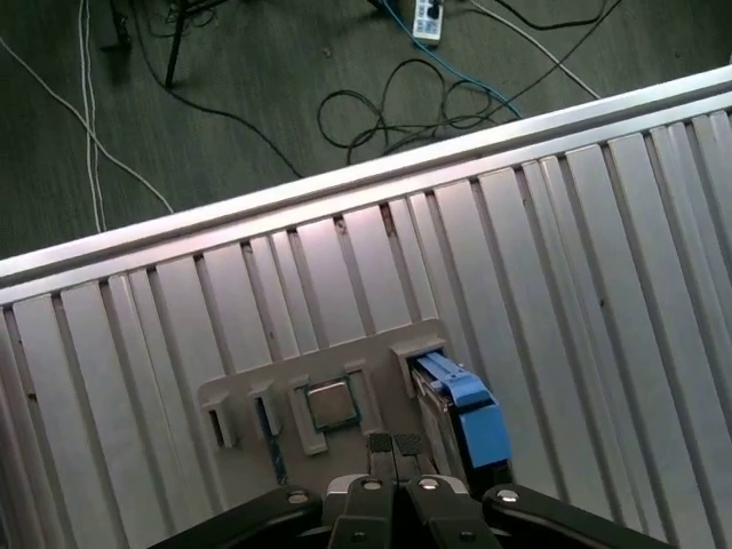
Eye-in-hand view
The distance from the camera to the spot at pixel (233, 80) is 122 centimetres.
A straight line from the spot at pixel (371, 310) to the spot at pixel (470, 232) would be 11 centimetres long.
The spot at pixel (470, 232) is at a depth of 39 centimetres.
